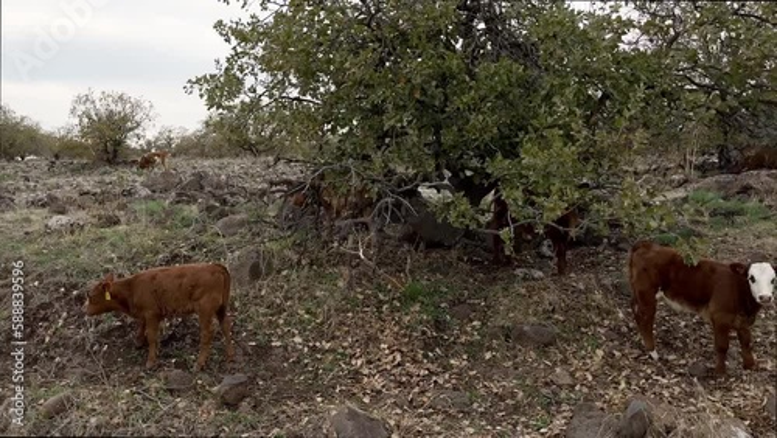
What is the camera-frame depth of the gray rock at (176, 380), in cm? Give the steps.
Edge pixels: (162, 380), (194, 380)
Physical size parallel to the image plane ≈ 30.4 cm
Apparent size = 194 − 162 = 32 px
Focal length ≈ 720 px
Distance from the camera = focal length × physical size / apparent size = 720 × 30.4 / 32 = 684.0 cm
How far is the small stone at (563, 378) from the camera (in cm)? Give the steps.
Edge pixels: (550, 377), (572, 377)
Physical size parallel to the image plane ≈ 22.1 cm
Apparent size = 572 − 550 = 22 px
Distance from the camera = focal length × physical size / apparent size = 720 × 22.1 / 22 = 723.3 cm
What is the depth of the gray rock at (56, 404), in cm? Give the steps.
Edge pixels: (40, 413), (72, 397)
Physical size parallel to the image plane ≈ 29.7 cm
Apparent size = √((72 − 40)² + (413 − 397)²) = 36 px
Distance from the camera = focal length × physical size / apparent size = 720 × 29.7 / 36 = 594.0 cm
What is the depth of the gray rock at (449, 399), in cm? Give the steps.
Edge pixels: (432, 400), (472, 403)
Physical size parallel to the image plane ≈ 37.4 cm
Apparent size = √((472 − 432)² + (403 − 400)²) = 40 px
Distance from the camera = focal length × physical size / apparent size = 720 × 37.4 / 40 = 673.2 cm
